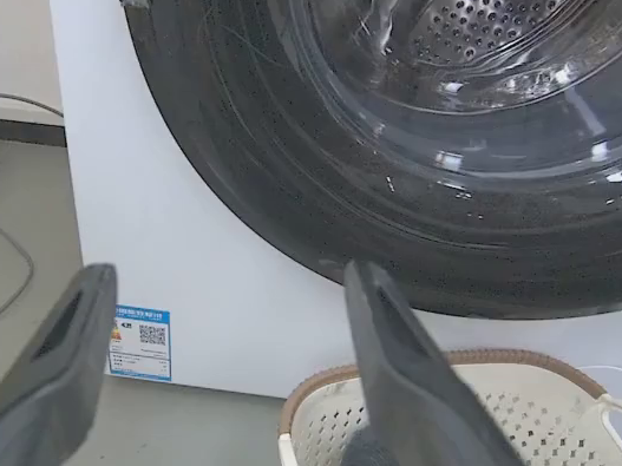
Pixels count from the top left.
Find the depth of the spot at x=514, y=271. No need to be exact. 46 centimeters
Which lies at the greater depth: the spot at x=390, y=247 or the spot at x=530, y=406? the spot at x=530, y=406
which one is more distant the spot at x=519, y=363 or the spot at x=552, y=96 the spot at x=519, y=363
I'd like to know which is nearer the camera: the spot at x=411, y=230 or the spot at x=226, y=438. the spot at x=411, y=230
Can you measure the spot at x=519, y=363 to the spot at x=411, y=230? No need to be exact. 20 centimeters
